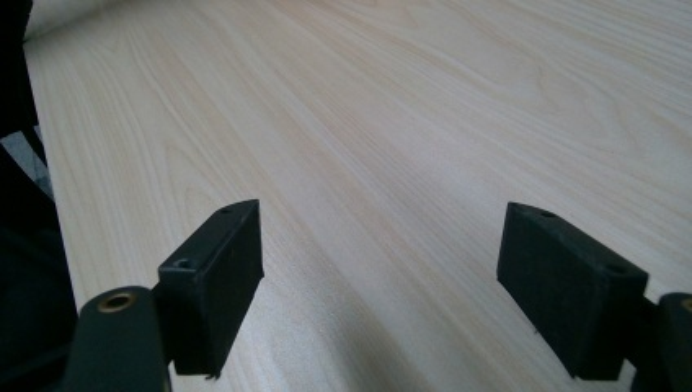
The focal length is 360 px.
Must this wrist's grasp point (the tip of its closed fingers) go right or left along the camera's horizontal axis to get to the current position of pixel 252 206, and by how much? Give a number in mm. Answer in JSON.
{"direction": "left", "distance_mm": 34}

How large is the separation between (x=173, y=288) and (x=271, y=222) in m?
0.102

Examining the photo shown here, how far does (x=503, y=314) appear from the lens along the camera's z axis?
0.413 ft

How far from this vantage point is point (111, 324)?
0.186ft

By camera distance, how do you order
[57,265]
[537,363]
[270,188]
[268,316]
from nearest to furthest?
[537,363] → [268,316] → [270,188] → [57,265]

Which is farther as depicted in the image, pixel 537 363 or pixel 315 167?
pixel 315 167

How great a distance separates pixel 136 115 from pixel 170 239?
0.109 metres

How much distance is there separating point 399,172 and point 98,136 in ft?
0.644

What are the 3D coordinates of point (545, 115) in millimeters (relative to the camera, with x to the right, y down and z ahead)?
(96, -39, 169)

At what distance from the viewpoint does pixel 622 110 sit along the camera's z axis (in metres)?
0.162

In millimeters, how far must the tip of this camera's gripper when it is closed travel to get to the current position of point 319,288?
49

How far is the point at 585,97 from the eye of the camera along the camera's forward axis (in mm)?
170

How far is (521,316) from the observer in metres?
0.124

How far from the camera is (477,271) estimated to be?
135mm

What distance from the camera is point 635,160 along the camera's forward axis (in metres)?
0.147

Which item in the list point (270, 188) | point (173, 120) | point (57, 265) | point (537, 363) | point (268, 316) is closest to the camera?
point (537, 363)

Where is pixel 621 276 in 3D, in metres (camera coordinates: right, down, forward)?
(0.049, 0.014, 0.062)

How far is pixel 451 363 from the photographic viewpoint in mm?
121

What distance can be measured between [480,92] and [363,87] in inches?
2.52

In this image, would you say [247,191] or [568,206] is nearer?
[568,206]

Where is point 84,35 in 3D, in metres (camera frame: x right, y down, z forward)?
(-0.231, -0.142, 0.311)

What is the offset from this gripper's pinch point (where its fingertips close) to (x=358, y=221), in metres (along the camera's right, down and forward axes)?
(-0.003, 0.005, 0.045)

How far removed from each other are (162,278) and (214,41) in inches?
9.64

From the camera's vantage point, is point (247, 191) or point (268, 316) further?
point (247, 191)

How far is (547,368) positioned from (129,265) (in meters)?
0.178

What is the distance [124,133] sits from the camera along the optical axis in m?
0.224

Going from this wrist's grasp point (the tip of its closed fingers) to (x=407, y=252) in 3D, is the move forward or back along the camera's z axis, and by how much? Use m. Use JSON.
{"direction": "forward", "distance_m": 0.033}
